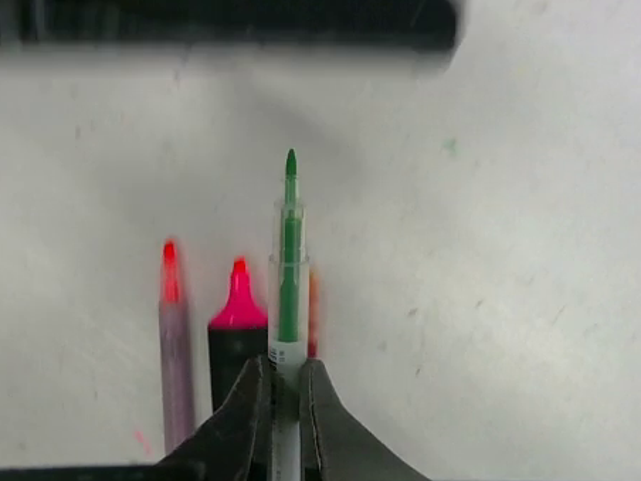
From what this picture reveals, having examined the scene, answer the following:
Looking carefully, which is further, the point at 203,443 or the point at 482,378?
the point at 482,378

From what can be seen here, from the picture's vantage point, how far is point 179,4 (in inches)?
3.34

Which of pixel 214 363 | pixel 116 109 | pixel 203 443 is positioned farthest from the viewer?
pixel 116 109

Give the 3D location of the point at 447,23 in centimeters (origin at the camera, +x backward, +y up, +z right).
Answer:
(-11.2, 4.2, 2.5)

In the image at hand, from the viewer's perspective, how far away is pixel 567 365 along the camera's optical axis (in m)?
0.228

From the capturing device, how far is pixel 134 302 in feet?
0.766

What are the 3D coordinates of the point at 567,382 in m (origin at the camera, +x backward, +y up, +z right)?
(-0.227, -0.058, 0.100)

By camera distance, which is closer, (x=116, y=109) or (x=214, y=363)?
(x=214, y=363)

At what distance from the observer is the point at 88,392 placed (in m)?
0.231

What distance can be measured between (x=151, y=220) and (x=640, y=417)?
0.216 m

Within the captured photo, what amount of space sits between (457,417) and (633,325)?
3.14 inches

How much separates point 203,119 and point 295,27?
151mm

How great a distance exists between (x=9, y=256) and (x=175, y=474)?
238mm

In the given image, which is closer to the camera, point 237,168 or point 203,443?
point 203,443

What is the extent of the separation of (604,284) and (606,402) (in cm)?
4.7

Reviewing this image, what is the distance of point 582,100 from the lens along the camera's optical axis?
23.6cm

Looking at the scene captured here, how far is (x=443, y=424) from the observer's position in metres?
0.227

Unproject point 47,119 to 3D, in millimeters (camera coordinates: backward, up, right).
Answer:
(-241, 53, -120)

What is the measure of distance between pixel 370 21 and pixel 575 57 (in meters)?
0.168

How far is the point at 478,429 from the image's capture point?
226mm

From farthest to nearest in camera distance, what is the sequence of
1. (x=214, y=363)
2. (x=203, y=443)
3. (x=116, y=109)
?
(x=116, y=109) → (x=214, y=363) → (x=203, y=443)

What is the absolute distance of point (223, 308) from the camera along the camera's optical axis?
0.223 meters

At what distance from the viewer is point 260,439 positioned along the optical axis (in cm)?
9.2
